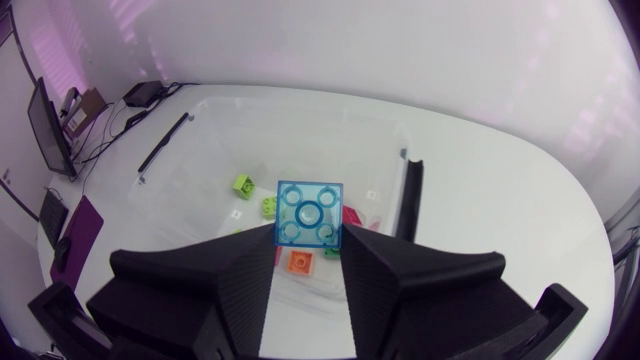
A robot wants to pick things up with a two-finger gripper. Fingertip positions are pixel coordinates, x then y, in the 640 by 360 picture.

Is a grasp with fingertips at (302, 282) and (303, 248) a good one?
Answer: No

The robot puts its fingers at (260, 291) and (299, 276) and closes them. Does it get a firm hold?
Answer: No

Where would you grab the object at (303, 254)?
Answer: [[283, 262], [322, 267]]

